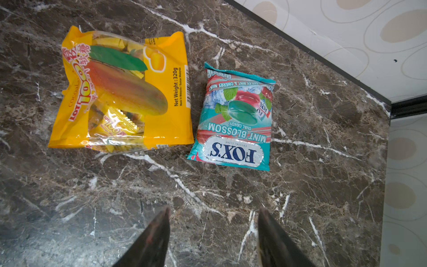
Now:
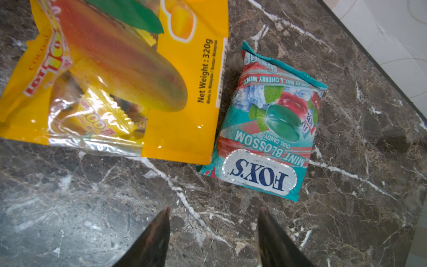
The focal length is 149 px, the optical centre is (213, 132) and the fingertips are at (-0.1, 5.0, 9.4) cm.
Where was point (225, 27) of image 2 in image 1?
[184, 58]
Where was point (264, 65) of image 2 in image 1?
[221, 76]
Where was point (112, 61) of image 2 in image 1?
[120, 91]
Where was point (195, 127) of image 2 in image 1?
[175, 121]
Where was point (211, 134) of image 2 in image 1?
[186, 124]
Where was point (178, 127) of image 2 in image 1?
[164, 123]
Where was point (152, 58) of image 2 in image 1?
[143, 85]
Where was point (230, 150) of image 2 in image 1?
[206, 137]
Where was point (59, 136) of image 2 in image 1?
[94, 139]
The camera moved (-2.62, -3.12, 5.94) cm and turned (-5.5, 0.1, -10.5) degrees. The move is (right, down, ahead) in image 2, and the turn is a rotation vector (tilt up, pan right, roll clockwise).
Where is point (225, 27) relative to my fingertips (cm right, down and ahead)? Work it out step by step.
Same point in image 1: (184, 58)
Lens distortion: small
With the camera's turn undone = (184, 58) rotated by (5.5, -0.1, 10.5) degrees = (198, 35)
Parallax in x = 198 - 225 = -27 px
Pixels from centre = 198 - 213 = -15 px
Depth = (focal length * move right - pixels from centre * move ahead) / parallax = (149 * (-2.62) - (-15) * 5.94) / (-27) = (-390.38 - (-89.1)) / (-27) = -301.28 / (-27) = 11.2 cm
Right of the camera ~ 0.9 cm
Down from the camera ~ -7.4 cm
Offset = (right, down, depth) - fingertips = (0.9, -7.4, 11.2) - (-0.1, 5.0, 9.4) = (1.0, -12.4, 1.8) cm
Between the fingers? no
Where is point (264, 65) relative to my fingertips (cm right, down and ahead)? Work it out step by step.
Same point in image 1: (221, 76)
Lens distortion: small
With the camera's turn undone = (221, 76) rotated by (5.5, -0.1, 10.5) degrees = (233, 62)
Parallax in x = 233 - 264 = -31 px
Pixels from centre = 233 - 213 = 20 px
Depth = (focal length * move right - pixels from centre * move ahead) / parallax = (149 * (-2.62) - 20 * 5.94) / (-31) = (-390.38 - 118.8) / (-31) = -509.18 / (-31) = 16.4 cm
Right of the camera ~ 5.6 cm
Down from the camera ~ -6.8 cm
Offset = (right, down, depth) - fingertips = (5.6, -6.8, 16.4) - (-0.1, 5.0, 9.4) = (5.7, -11.8, 7.0) cm
Between the fingers? no
